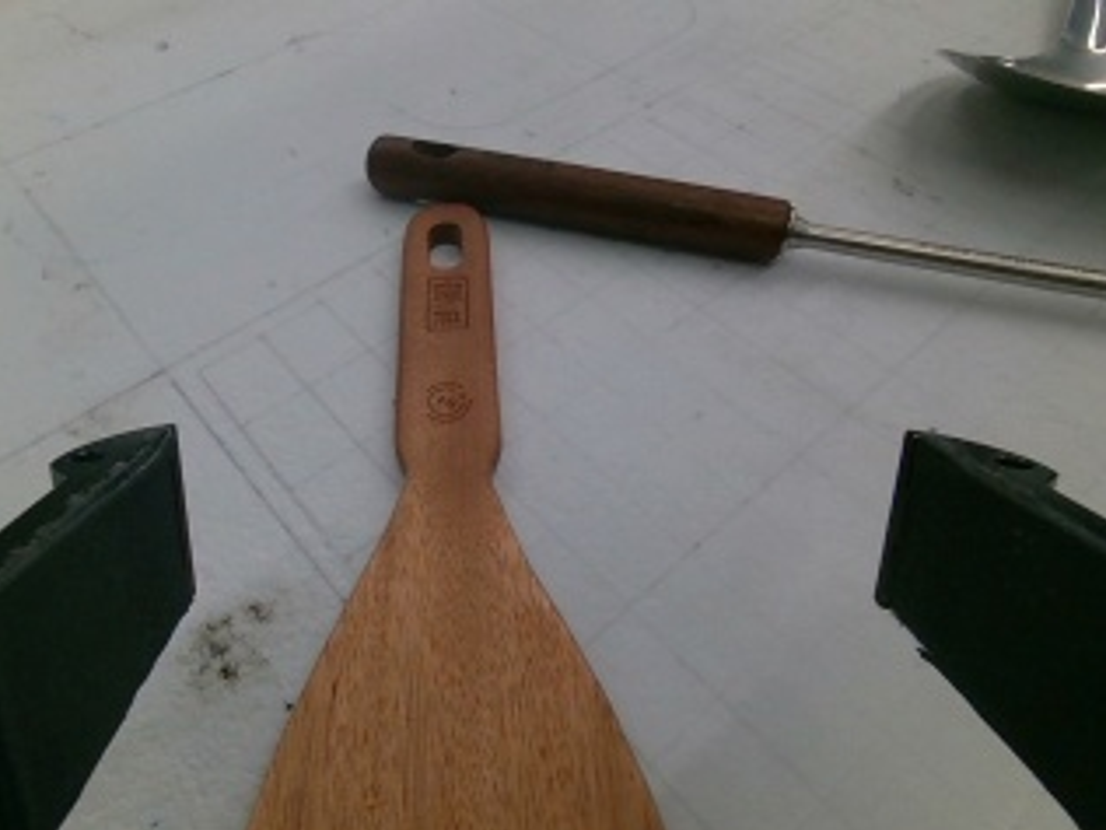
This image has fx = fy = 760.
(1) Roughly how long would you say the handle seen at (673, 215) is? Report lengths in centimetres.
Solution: 12.4 cm.
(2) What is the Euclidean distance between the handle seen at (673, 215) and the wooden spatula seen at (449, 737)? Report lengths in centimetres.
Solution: I get 15.5 cm.
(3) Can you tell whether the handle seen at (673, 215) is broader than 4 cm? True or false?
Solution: False
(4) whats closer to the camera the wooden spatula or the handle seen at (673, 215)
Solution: The wooden spatula.
